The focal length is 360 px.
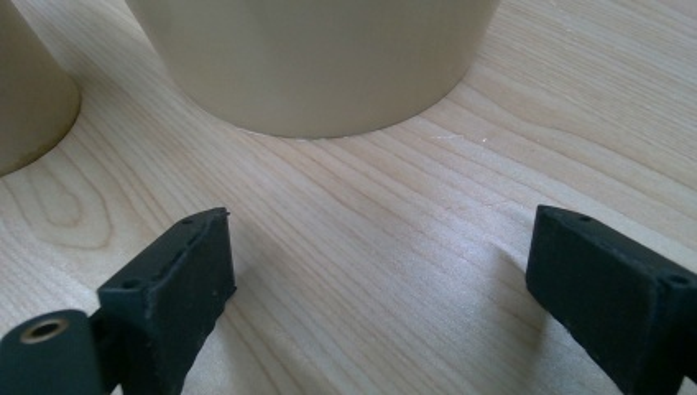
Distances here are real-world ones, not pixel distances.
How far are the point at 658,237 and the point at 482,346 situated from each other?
0.065 m

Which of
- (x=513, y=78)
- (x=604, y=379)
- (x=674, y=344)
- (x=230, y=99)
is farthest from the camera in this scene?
(x=513, y=78)

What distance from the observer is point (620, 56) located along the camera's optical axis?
0.143 meters

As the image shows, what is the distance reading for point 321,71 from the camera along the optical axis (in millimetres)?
98

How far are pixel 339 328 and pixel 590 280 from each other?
5.8 cm

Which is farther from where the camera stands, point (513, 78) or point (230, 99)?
point (513, 78)

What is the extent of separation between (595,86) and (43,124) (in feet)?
0.645

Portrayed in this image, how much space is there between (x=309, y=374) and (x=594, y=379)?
0.070 m

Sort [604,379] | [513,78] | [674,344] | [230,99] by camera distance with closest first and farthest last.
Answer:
[674,344] → [604,379] → [230,99] → [513,78]

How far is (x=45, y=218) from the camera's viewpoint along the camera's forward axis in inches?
4.31

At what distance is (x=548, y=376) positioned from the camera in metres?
0.088

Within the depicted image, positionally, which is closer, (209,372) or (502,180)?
(209,372)

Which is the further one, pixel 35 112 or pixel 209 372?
pixel 35 112

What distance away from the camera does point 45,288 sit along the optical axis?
99mm

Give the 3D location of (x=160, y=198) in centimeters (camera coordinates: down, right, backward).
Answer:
(0.0, -5.9, -11.3)

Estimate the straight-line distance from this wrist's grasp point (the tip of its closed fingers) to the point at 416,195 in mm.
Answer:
15

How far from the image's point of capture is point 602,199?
0.111m

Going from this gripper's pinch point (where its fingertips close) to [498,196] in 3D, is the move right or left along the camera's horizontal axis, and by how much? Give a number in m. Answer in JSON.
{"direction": "right", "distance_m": 0.039}

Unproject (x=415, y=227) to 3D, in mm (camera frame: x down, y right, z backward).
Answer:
(9, 20, -107)

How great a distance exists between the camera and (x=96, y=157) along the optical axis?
0.120 m

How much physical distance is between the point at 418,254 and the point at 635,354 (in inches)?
2.08

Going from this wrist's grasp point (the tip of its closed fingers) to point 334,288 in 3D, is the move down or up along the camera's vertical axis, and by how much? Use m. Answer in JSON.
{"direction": "down", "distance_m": 0.019}

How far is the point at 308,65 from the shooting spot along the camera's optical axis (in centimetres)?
9.6

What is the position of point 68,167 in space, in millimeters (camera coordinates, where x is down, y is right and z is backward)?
(-10, -94, -119)

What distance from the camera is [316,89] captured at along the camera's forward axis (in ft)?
0.340

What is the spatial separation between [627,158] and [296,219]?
0.111 metres

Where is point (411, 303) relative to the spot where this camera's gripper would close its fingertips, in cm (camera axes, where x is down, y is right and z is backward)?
(2.2, 0.8, 1.6)
